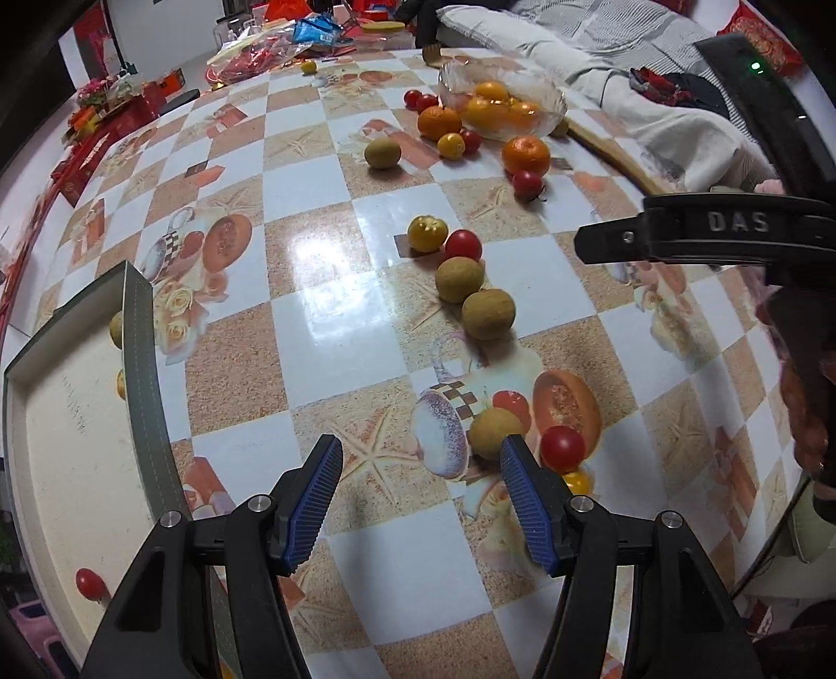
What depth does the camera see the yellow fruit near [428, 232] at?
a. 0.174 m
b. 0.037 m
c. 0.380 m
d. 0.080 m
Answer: a.
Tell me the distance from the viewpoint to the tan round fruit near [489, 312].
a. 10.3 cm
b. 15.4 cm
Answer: b.
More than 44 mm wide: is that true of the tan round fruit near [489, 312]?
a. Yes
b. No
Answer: b.
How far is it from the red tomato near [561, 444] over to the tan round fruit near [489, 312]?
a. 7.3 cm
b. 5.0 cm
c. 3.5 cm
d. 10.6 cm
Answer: a.
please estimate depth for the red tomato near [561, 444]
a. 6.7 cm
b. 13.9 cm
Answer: b.
